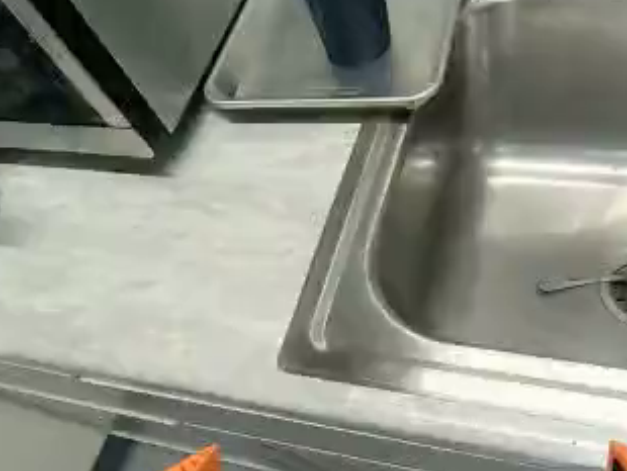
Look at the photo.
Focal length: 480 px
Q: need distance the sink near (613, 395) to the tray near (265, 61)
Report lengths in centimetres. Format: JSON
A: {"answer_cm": 48.6}
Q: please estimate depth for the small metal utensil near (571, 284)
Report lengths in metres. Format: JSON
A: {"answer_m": 0.550}
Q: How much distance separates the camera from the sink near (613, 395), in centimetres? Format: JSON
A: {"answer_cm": 28.0}
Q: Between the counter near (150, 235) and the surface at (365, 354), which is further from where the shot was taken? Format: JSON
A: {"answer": "counter near (150, 235)"}
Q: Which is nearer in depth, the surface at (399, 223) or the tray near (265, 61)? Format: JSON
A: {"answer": "surface at (399, 223)"}
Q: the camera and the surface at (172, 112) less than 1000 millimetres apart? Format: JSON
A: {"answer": true}
